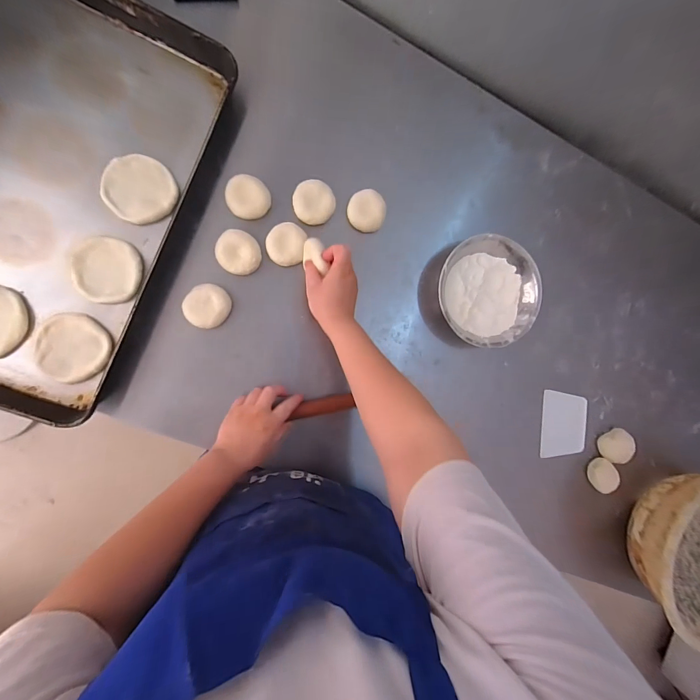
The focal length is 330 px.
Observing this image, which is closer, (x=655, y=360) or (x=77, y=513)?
(x=655, y=360)

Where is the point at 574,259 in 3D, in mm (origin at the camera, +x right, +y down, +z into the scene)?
(432, -173, 641)

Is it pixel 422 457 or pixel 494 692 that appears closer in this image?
pixel 494 692

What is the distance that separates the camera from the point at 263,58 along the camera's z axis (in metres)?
0.658

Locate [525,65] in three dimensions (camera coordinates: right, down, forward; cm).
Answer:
(30.6, -49.6, 58.0)

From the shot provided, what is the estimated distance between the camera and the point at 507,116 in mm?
597

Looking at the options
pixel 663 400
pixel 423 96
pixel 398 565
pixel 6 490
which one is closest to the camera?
pixel 398 565

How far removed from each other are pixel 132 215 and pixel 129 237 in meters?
0.033

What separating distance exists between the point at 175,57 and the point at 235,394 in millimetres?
539

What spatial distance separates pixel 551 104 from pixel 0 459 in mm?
1816

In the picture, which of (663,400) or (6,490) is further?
(6,490)

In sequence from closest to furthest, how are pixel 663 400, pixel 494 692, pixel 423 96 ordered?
pixel 494 692, pixel 423 96, pixel 663 400

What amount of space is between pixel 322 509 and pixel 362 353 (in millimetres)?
206

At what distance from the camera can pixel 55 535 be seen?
3.844ft

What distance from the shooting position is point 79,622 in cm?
28.4

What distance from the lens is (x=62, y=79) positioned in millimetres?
497

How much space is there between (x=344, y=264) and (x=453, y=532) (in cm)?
36.3

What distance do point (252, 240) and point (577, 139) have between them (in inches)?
25.75

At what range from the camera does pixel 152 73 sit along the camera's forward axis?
515 millimetres

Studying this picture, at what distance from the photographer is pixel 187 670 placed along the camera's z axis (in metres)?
0.183

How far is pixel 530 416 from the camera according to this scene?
65.0 cm

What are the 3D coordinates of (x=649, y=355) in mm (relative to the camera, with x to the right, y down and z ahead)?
(602, 11, 669)

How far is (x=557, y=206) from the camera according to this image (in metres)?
0.636
